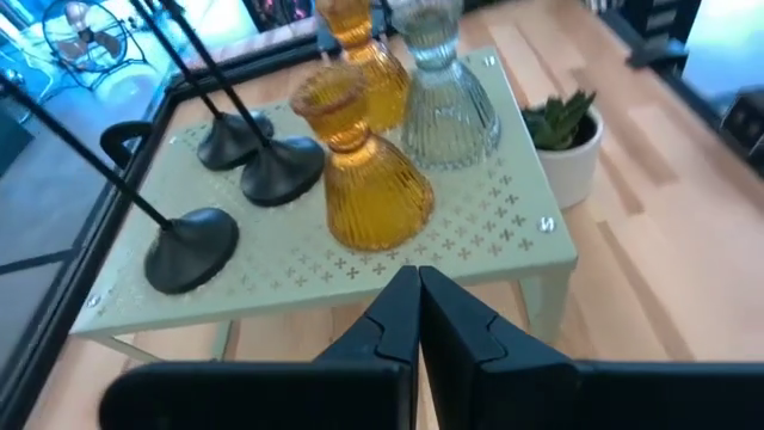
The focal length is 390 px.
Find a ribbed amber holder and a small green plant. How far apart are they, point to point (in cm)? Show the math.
Ribbed amber holder: pixel (380, 198), depth ≈ 23.1 cm
Small green plant: pixel (553, 120), depth ≈ 34.0 cm
Offset in the image plane ≈ 16.9 cm
Depth offset = 34.0 − 23.1 = 10.9 cm
Straight-line distance = √(offset in the image plane² + depth offset²) = √(16.9² + 10.9²) = 20.1 cm
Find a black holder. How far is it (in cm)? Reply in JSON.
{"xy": [192, 249], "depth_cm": 26.0}
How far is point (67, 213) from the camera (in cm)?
241.5
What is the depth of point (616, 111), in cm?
44.4
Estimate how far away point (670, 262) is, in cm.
32.4
